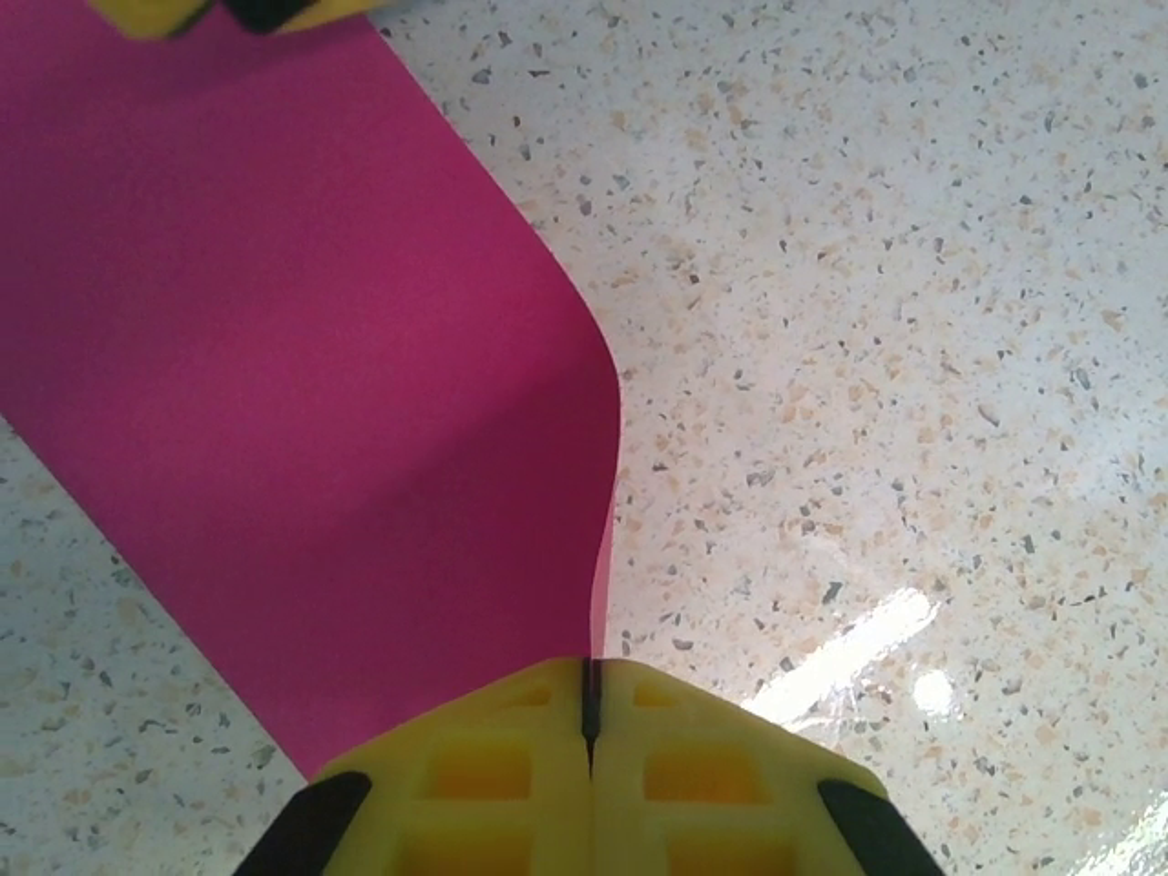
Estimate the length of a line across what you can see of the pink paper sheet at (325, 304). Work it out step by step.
Real size ~ 9.8 cm
Edges: (79, 499), (488, 176)
Size in pixels = sqrt((488 - 79)**2 + (499 - 176)**2) = 521 px
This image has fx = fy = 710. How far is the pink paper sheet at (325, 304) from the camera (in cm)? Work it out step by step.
Depth = focal length * real size / size in pixels = 710 * 9.8 / 521 = 13.4 cm
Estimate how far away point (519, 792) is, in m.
0.070
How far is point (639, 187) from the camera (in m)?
0.151
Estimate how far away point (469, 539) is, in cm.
13.6
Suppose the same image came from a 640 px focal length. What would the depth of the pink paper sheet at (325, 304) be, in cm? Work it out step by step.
Depth = focal length * real size / size in pixels = 640 * 9.8 / 521 = 12.0 cm
